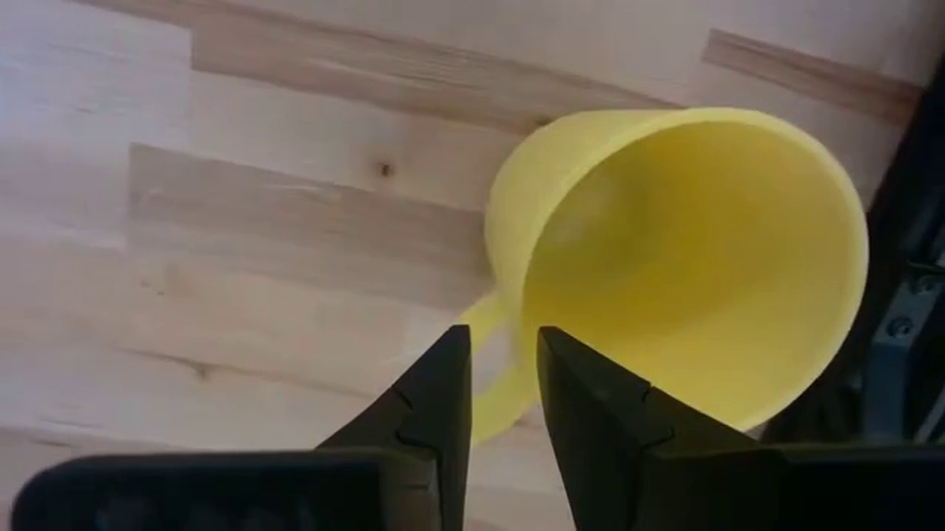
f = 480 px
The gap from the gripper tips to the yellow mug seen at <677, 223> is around 4.1 in.
